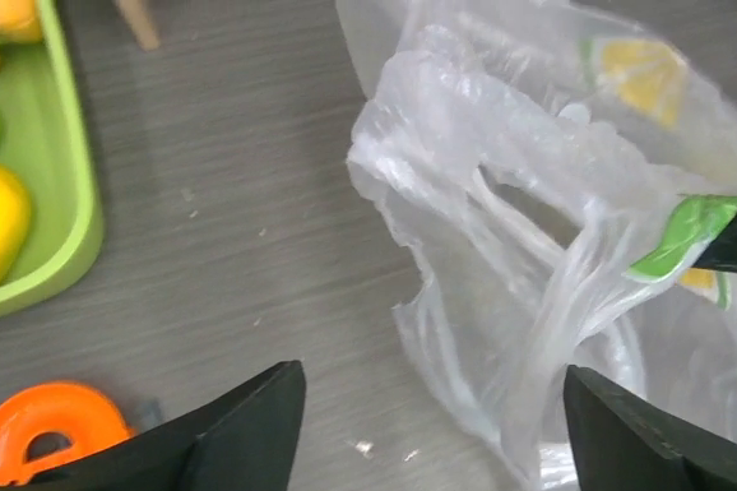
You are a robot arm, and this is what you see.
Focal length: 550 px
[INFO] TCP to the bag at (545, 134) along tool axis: 0.084 m
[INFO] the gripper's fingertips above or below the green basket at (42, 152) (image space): below
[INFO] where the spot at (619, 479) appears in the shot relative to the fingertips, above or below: below
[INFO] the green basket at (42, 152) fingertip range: 0.437 m
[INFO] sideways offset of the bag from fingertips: right: 0.039 m
